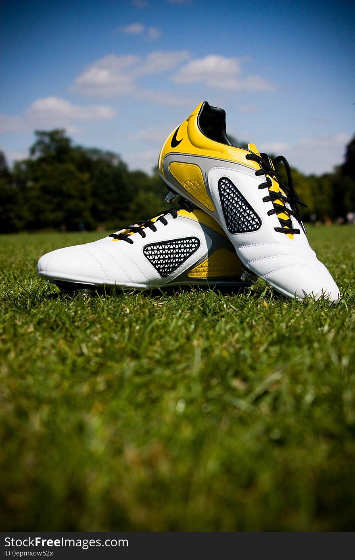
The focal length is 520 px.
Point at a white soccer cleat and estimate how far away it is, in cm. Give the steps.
Pixel: (149, 255)
Opposite edges: (37, 267), (232, 247)
Apparent span = sqrt((232 - 37)**2 + (267 - 247)**2) = 196 px
Actual span ~ 26.0 cm
Depth = focal length * actual span / apparent span = 520 * 26.0 / 196 = 69.0 cm
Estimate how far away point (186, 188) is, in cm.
72.2
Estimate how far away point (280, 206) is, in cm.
66.8
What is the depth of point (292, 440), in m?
0.360
